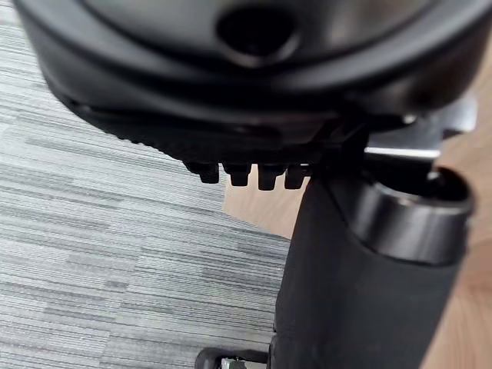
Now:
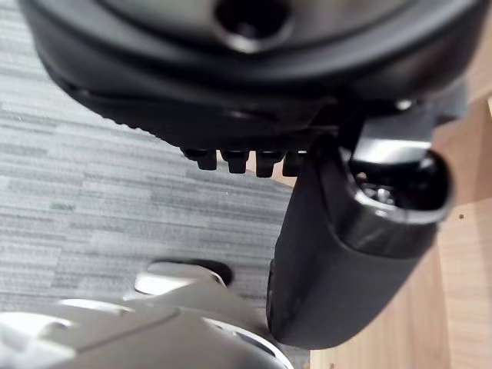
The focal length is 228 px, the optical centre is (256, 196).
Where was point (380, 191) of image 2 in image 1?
moved
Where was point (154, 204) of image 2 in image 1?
[206, 282]
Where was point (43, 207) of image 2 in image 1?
[97, 285]
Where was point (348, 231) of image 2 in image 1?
on the gripper
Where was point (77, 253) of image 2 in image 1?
[125, 338]
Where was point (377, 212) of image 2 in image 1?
moved
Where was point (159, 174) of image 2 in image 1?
[211, 249]
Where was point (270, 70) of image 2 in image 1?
moved
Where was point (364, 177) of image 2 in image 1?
moved
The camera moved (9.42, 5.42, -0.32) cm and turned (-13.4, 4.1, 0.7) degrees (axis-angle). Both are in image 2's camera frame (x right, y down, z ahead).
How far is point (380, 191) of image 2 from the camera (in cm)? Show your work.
Match in image 1: it moved, so can't triangulate
Depth by eye ~ 4.7 cm
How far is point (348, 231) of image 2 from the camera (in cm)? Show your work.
Match in image 1: it moves with the camera, so can't triangulate
Depth by eye ~ 4.8 cm
